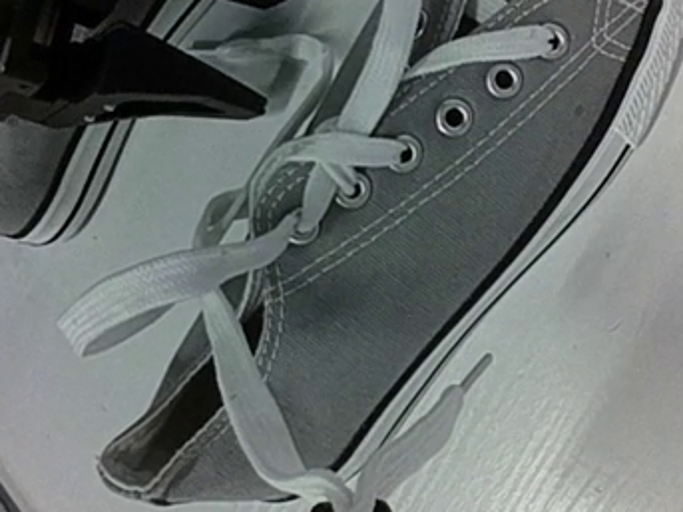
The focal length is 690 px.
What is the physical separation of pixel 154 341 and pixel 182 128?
92 millimetres

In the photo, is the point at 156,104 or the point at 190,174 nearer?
the point at 156,104

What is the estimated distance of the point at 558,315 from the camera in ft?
0.665

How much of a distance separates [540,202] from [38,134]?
0.678 ft

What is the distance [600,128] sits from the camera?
178 millimetres

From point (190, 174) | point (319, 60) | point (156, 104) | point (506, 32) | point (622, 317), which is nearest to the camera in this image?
point (506, 32)

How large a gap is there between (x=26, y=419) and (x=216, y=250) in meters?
0.228

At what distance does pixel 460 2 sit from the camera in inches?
7.02

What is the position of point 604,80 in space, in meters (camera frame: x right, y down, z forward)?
(0.072, -0.047, 0.173)

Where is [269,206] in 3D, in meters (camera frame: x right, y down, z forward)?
(-0.018, -0.013, 0.175)

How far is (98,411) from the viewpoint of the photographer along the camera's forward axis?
29.5cm

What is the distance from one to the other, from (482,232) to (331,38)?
0.113 meters

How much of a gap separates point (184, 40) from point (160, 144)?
0.049 m

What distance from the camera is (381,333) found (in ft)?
0.604

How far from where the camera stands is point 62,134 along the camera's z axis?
0.277 m

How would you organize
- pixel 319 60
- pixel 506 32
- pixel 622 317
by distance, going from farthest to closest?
pixel 319 60
pixel 622 317
pixel 506 32

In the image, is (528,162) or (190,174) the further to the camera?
(190,174)

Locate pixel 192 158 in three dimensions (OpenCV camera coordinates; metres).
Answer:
(-0.063, -0.040, 0.281)

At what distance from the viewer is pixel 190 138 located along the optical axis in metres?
0.283

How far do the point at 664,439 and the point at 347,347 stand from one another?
9.7cm

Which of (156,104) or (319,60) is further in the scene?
(319,60)

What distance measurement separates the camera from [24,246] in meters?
0.335

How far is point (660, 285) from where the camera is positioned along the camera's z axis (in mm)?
188
